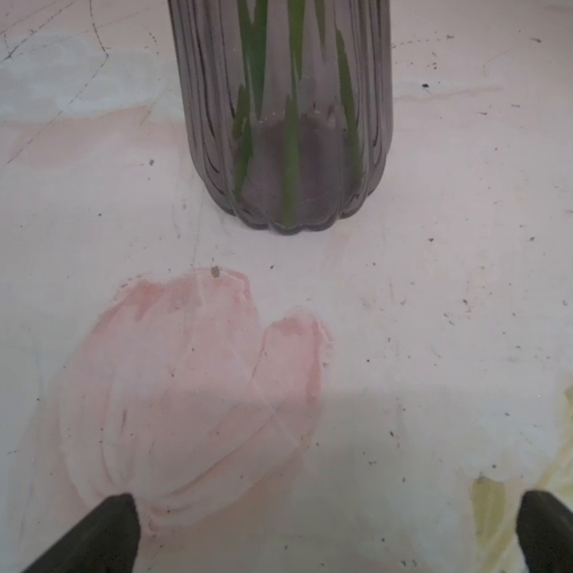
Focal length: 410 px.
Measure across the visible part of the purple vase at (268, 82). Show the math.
Physical size ≈ 8.6 cm
Edge pixels: (180, 85), (390, 79)
Size in the image = √((390 − 180)² + (85 − 79)²) = 210 px
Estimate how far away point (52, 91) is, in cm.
27.1
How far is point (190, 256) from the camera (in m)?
0.203
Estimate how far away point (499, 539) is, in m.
0.141
